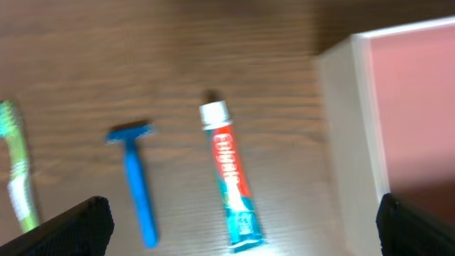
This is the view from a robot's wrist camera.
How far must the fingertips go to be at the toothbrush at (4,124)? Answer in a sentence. The gap from the gripper tips to the toothbrush at (4,124) is around 278 mm.
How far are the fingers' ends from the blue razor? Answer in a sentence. The blue razor is located 196 mm from the end effector's fingertips.
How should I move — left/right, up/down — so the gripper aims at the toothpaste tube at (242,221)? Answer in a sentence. The end effector points straight at the toothpaste tube at (242,221) after shifting 5 mm to the right and 137 mm down.
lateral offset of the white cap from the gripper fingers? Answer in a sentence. With respect to the gripper tips, the lateral displacement of the white cap is 20 mm to the left.
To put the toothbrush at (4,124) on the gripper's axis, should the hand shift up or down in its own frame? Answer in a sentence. For pointing at the toothbrush at (4,124), the required vertical shift in the gripper frame is down.
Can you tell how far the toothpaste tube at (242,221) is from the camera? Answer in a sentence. The toothpaste tube at (242,221) has a depth from the camera of 263 mm.
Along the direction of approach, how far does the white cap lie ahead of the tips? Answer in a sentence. Moving straight along its axis, the tool tip reaches the level of the white cap after 159 mm.
